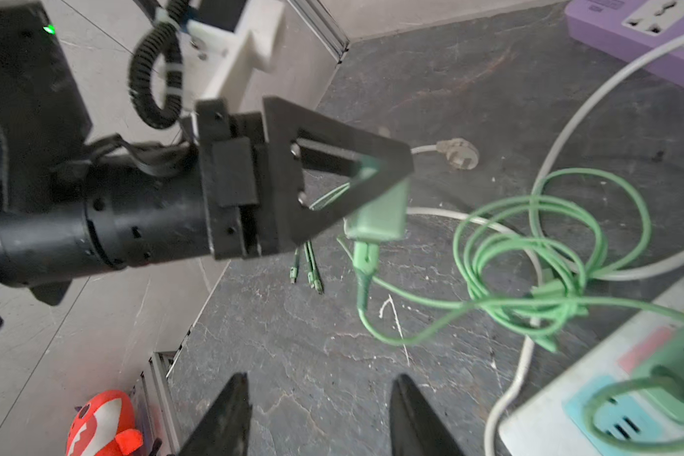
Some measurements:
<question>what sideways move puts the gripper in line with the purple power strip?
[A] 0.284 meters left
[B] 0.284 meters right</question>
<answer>B</answer>
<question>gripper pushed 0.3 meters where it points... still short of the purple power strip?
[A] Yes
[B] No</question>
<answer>B</answer>
